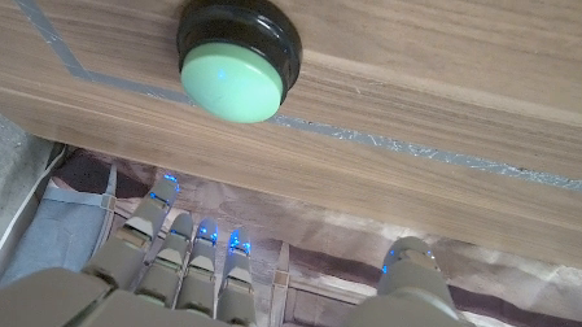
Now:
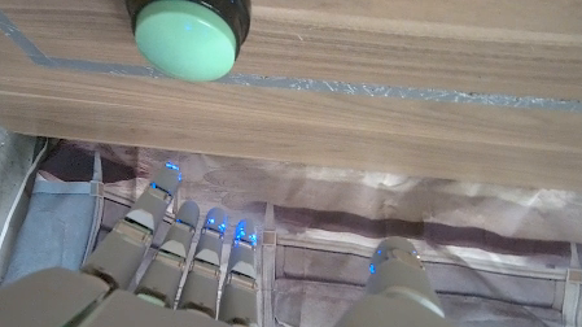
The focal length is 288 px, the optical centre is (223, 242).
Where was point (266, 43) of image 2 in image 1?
[320, 90]
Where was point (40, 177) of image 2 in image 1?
[53, 183]
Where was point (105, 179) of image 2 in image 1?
[119, 194]
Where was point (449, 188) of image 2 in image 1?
[468, 252]
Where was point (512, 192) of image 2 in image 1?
[532, 265]
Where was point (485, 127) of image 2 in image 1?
[523, 202]
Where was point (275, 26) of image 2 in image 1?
[335, 76]
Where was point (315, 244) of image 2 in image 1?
[329, 292]
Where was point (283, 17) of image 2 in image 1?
[346, 68]
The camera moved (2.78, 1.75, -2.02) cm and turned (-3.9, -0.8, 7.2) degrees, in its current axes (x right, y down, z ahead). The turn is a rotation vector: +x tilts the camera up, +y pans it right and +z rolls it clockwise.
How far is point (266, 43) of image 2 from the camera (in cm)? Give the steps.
Match in image 1: (320, 90)
Lens distortion: small, but non-square pixels can throw off triangulation
Estimated depth ≈ 23.3 cm
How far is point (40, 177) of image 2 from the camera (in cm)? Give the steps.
Match in image 1: (53, 183)
Lens distortion: small
Without the rotation = (53, 183) rotated by (3.9, 0.8, -7.2) degrees = (49, 185)
Parallax in x = 49 − 40 = 9 px, too small to triangulate
Estimated depth ≈ 52.0 cm
